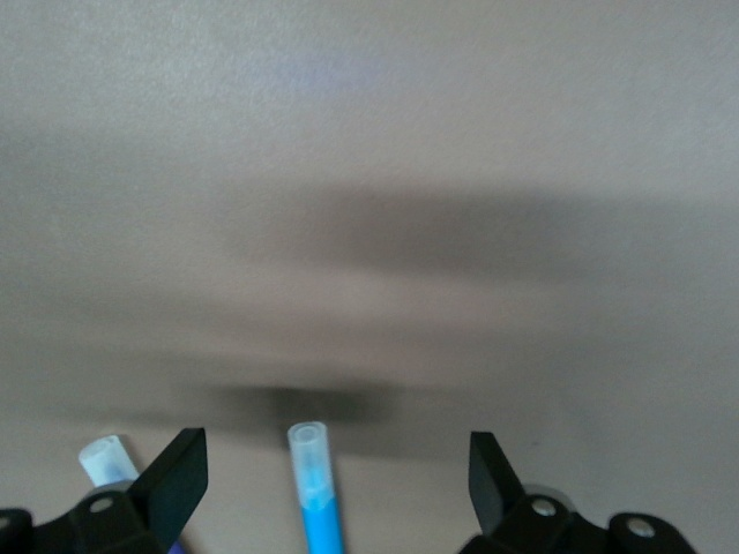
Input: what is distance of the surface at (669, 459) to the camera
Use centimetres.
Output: 19.6 centimetres
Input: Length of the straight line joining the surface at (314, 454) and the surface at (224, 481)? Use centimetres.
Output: 4.5 centimetres
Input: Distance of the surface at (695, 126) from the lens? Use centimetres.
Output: 15.4 centimetres
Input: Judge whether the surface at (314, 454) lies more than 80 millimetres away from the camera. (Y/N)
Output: Y
